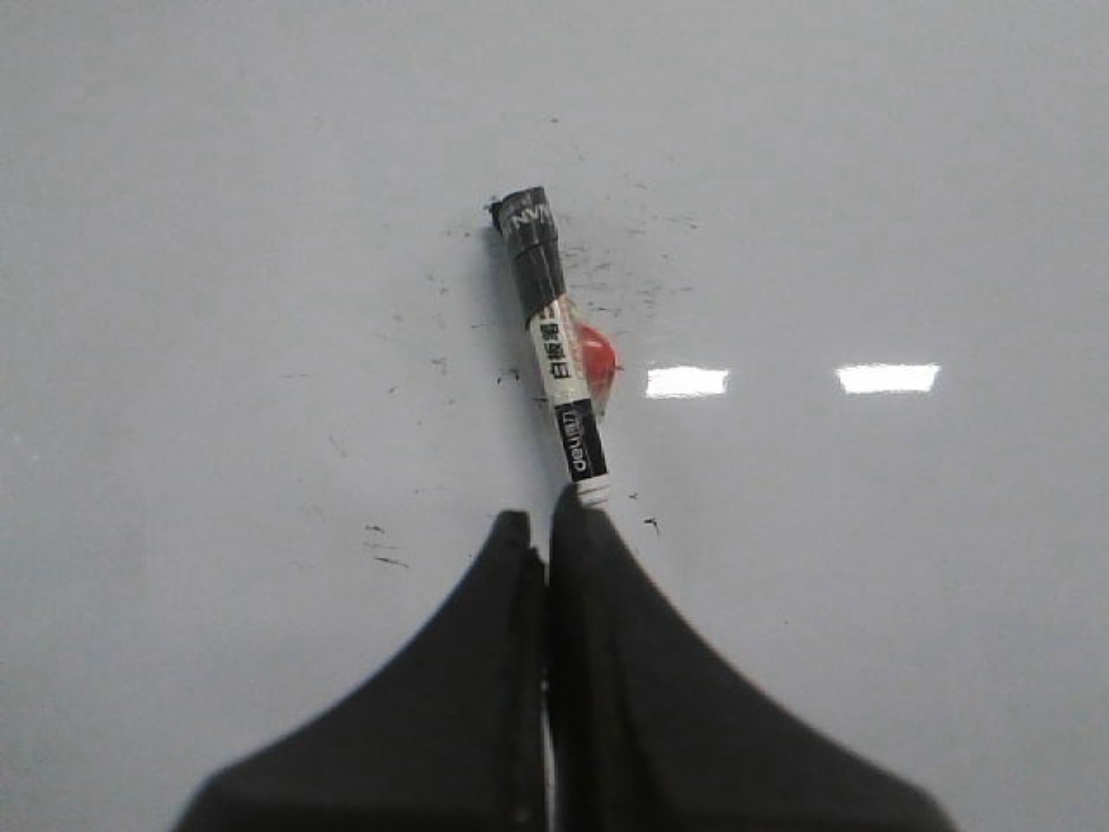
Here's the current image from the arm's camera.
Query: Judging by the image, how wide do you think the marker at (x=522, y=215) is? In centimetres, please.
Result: Just about 1.6 centimetres.
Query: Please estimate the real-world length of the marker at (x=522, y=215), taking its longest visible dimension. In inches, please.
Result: That's around 4.5 inches.
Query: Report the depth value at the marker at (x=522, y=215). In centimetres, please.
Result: Estimated at 30.5 centimetres.
